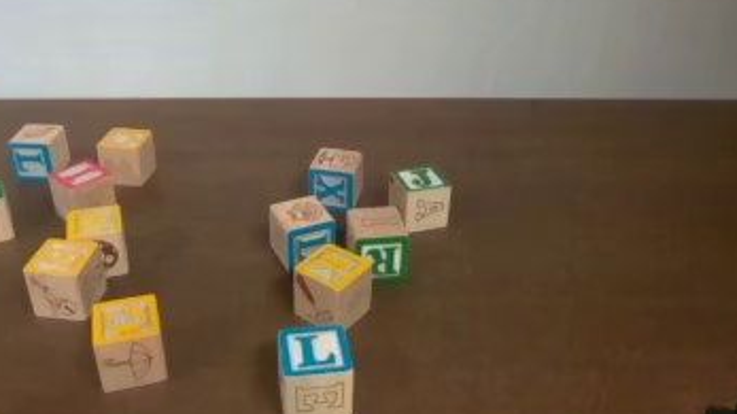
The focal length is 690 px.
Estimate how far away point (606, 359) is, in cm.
34.4
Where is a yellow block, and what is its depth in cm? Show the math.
Pixel: (124, 317)
Endpoints: (95, 325), (158, 314)
Size in pixels = √((158 - 95)² + (325 - 314)²) = 64 px
Physical size ≈ 3.0 cm
Depth = focal length · physical size / size in pixels = 690 · 3.0 / 64 = 32.3 cm
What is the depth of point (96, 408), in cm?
32.0
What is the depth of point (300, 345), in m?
0.310
